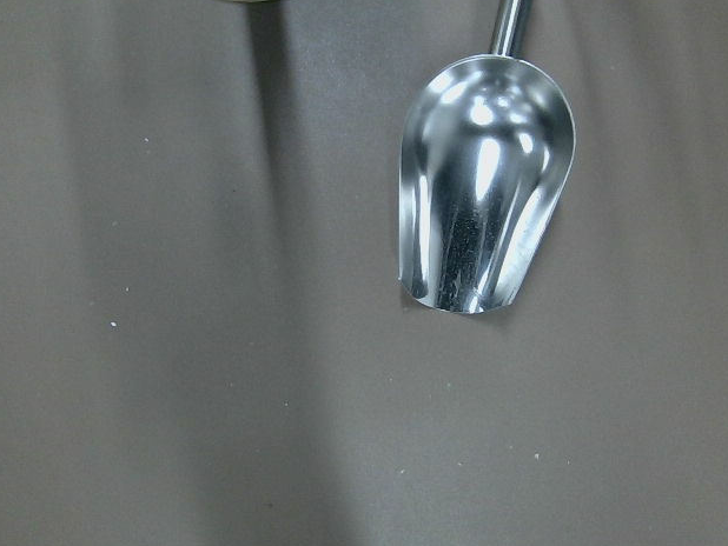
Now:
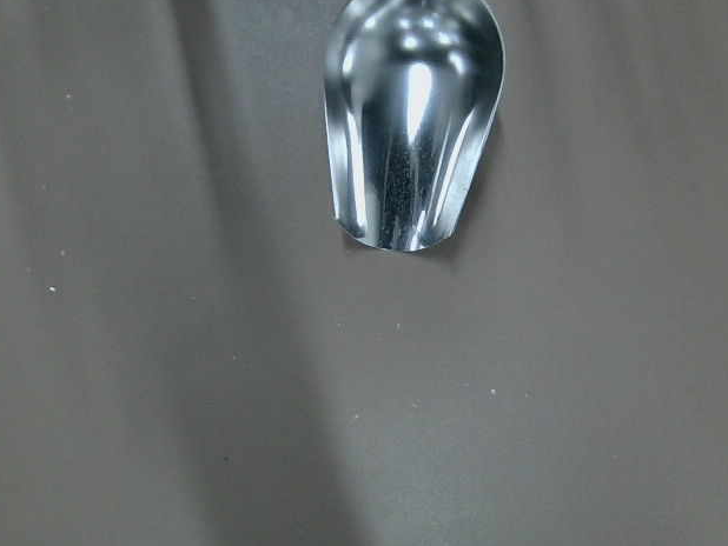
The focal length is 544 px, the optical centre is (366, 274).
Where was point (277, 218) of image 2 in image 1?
[338, 271]
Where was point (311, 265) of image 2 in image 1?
[368, 319]
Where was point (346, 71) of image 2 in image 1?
[422, 139]
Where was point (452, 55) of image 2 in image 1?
[523, 134]
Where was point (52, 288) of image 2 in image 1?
[113, 323]
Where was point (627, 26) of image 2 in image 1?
[683, 115]
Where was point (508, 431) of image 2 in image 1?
[548, 496]
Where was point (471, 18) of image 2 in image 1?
[543, 101]
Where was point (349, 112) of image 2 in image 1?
[421, 178]
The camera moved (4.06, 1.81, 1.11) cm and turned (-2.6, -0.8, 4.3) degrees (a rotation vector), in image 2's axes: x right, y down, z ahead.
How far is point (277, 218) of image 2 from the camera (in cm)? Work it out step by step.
Same point in image 1: (338, 271)
Lens distortion: small
Corrected for the turn = (338, 271) rotated by (2.6, 0.8, -4.3) degrees = (345, 248)
Shift in x = 345 - 277 = 68 px
Pixels from centre = 345 - 366 = -21 px
Depth = (focal length × move right - pixels from centre × move ahead) / shift = (544 × 4.06 - (-21) × 1.11) / 68 = (2208.64 - (-23.31)) / 68 = 2231.95 / 68 = 32.8 cm
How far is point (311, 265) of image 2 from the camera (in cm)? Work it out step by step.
Same point in image 1: (368, 319)
Lens distortion: small
Corrected for the turn = (368, 319) rotated by (2.6, 0.8, -4.3) degrees = (378, 294)
Shift in x = 378 - 311 = 67 px
Pixels from centre = 378 - 366 = 12 px
Depth = (focal length × move right - pixels from centre × move ahead) / shift = (544 × 4.06 - 12 × 1.11) / 67 = (2208.64 - 13.32) / 67 = 2195.32 / 67 = 32.8 cm
